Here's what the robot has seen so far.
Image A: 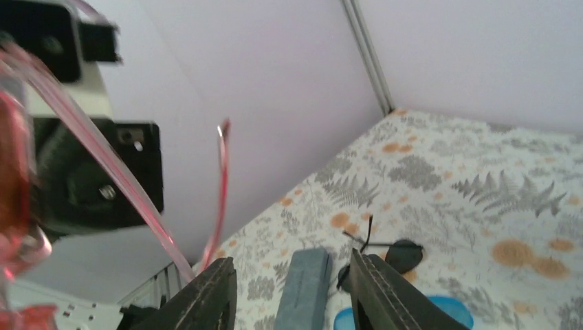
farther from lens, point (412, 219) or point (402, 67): point (402, 67)
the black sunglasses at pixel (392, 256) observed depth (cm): 47.3
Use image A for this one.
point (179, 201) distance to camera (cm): 72.0
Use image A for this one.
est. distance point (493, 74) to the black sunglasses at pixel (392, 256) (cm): 40.2
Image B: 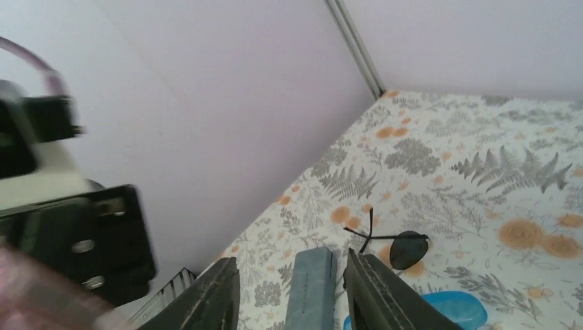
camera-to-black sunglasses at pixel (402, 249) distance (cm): 44.6
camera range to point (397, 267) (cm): 43.5
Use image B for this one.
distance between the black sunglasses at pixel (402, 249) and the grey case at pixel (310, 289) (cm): 15.5
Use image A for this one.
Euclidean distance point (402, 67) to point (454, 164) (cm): 30.7
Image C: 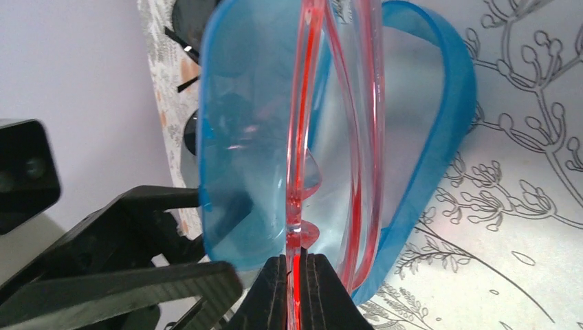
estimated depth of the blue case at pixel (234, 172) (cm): 15.2
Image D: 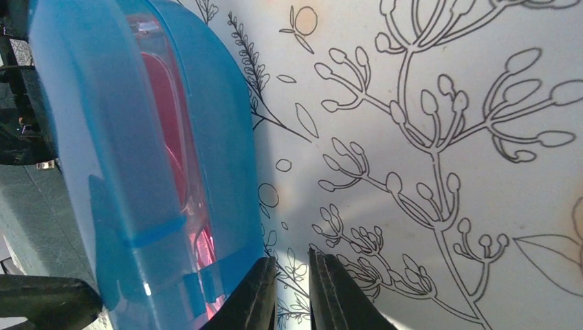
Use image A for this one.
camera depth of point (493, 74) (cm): 56.0
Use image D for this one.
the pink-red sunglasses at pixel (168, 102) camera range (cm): 7.5
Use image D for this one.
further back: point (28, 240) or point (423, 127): point (28, 240)
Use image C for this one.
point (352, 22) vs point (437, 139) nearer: point (437, 139)
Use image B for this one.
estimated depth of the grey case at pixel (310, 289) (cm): 46.2
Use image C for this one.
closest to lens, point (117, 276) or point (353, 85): point (117, 276)
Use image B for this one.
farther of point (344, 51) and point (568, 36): point (344, 51)
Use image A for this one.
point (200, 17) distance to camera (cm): 62.2
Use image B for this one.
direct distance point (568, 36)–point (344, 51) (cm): 46.7
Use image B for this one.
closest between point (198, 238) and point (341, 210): point (341, 210)
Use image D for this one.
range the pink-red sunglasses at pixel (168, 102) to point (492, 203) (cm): 8.0
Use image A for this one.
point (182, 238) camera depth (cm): 75.3
